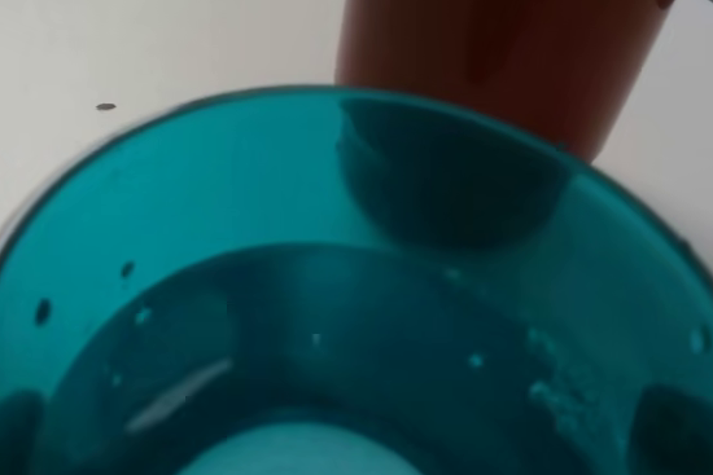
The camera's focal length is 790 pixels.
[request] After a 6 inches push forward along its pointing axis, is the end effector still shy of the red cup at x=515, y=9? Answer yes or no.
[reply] No.
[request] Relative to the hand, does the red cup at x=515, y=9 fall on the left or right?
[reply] right
